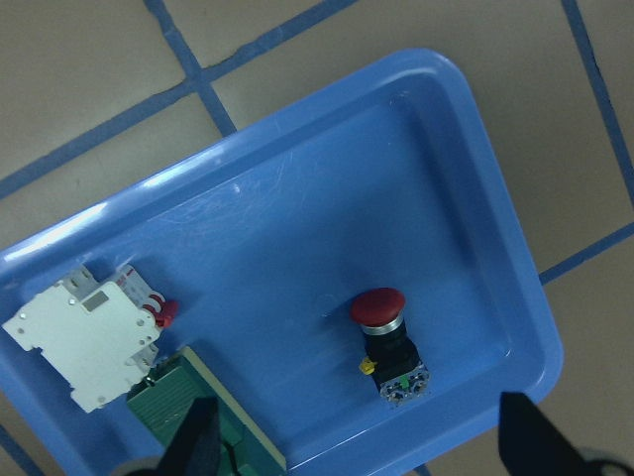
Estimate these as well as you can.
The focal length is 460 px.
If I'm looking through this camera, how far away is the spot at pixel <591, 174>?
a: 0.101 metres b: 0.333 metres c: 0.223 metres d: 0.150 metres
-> b
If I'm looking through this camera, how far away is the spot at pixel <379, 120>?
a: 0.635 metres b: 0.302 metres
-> b
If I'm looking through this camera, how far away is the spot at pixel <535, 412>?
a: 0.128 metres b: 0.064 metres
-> a
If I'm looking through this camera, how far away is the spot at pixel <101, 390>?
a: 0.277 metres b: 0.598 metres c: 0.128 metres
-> a
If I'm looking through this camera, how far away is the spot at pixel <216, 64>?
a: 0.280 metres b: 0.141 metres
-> a
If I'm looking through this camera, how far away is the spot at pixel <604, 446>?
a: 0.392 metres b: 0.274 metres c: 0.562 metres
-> a
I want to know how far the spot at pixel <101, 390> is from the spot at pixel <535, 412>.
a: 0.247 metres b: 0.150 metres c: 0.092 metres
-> a
